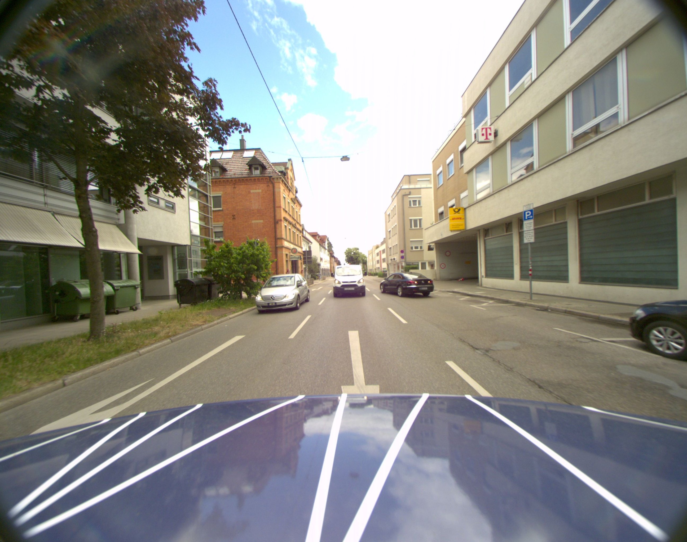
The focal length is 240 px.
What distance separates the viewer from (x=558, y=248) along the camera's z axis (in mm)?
10896

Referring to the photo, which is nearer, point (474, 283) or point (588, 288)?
point (588, 288)

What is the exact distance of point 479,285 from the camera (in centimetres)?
1774

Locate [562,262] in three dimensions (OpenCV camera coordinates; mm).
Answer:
(9630, -474, 10680)

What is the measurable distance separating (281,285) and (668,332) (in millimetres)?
11794

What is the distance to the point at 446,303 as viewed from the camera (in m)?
11.9

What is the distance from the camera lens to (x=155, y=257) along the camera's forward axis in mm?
15684

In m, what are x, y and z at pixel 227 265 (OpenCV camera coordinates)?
(-5.93, -0.42, 12.15)

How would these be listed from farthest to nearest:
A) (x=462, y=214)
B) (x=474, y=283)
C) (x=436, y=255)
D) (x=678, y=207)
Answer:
(x=436, y=255)
(x=474, y=283)
(x=462, y=214)
(x=678, y=207)

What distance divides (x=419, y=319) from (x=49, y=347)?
9.86 m

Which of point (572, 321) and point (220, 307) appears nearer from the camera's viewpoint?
point (572, 321)

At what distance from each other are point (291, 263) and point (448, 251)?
17.3 meters

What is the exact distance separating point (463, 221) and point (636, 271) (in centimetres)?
977

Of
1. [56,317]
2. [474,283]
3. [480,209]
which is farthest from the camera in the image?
[474,283]

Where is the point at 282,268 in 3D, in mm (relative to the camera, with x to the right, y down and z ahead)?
(-6410, -569, 24761)

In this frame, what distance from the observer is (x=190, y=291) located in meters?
11.5

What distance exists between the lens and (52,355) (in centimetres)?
450

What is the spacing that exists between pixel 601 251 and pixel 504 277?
5.77 m

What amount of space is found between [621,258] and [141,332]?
15880mm

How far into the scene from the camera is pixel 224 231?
2471 centimetres

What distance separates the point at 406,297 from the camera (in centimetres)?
1435

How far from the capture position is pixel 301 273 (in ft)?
109

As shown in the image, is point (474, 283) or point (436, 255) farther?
point (436, 255)
